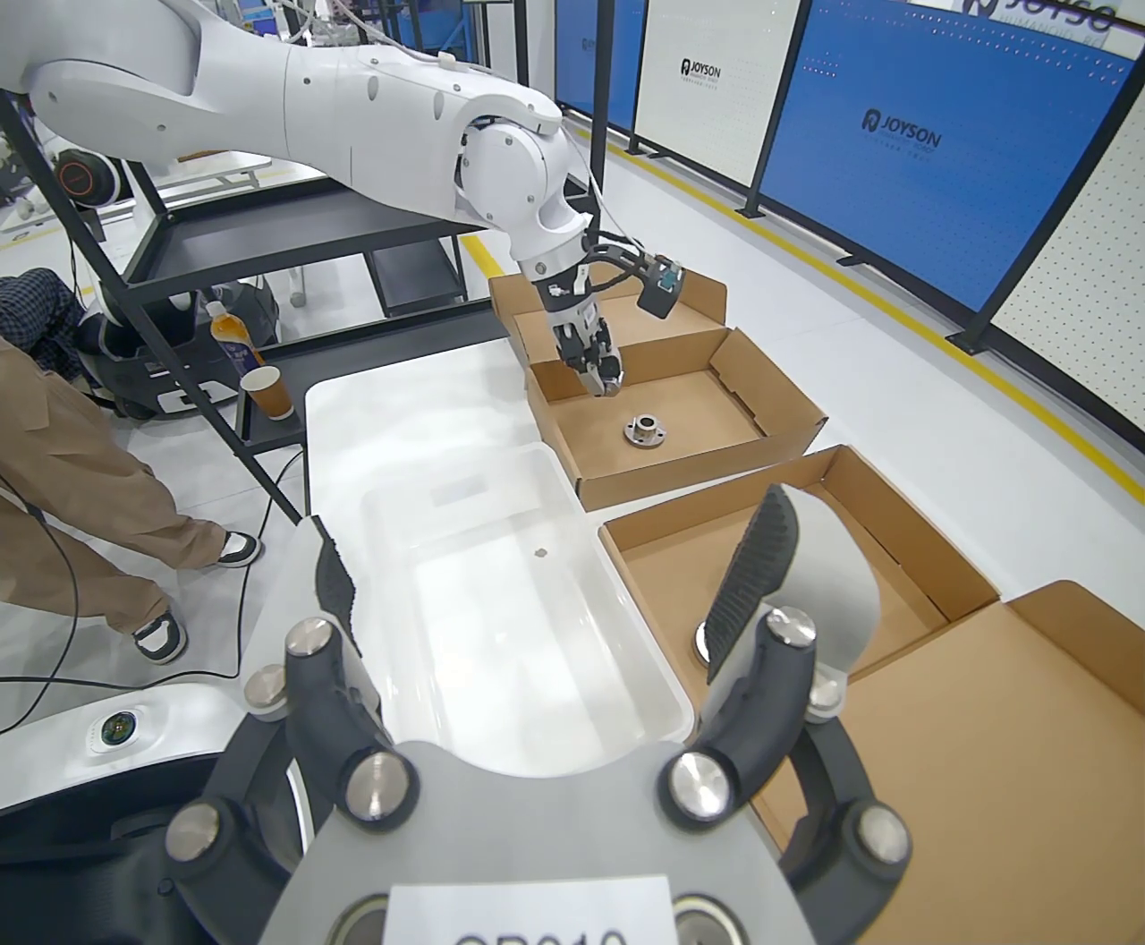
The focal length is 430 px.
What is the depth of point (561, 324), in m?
0.485
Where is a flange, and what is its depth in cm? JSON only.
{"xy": [645, 432], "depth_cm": 56.2}
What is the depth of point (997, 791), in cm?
26.1
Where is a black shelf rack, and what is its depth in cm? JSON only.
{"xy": [267, 234], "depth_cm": 74.2}
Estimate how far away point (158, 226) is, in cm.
76.7
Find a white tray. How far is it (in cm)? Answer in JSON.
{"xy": [428, 617], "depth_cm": 42.1}
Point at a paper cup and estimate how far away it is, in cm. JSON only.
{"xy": [267, 394], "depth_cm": 87.0}
